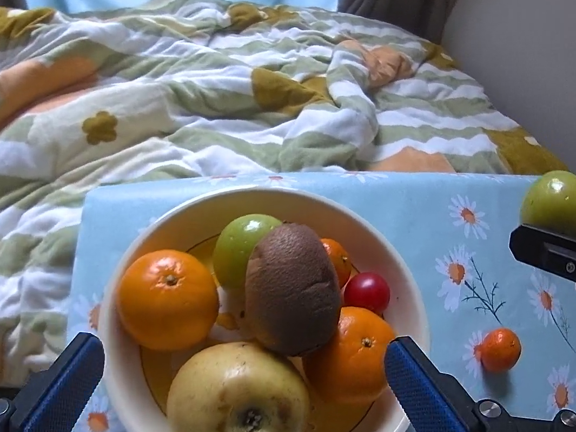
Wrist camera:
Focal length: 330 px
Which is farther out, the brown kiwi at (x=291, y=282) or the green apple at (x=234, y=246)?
The green apple.

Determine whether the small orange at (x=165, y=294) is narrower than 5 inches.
Yes.

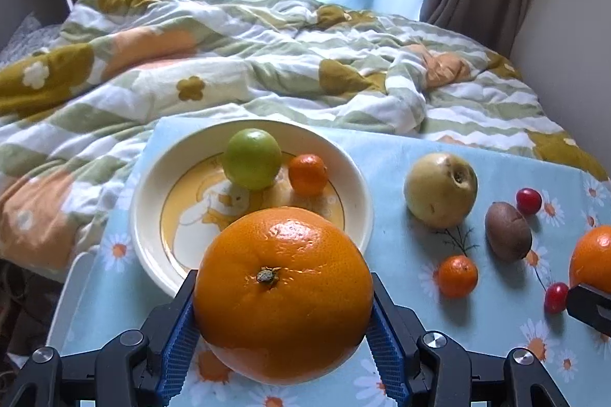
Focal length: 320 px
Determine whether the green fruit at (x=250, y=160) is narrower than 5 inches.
Yes.

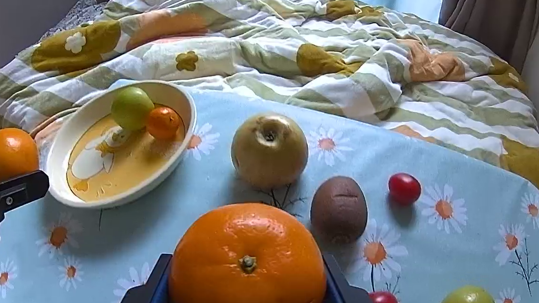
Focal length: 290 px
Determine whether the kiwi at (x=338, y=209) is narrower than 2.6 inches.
Yes.

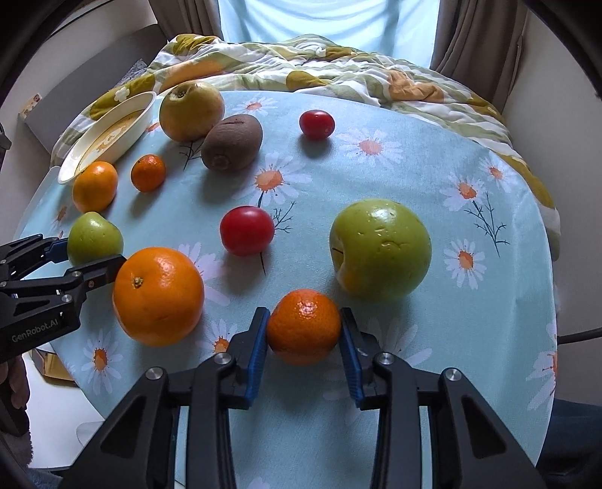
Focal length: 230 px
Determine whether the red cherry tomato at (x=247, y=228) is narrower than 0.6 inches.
No.

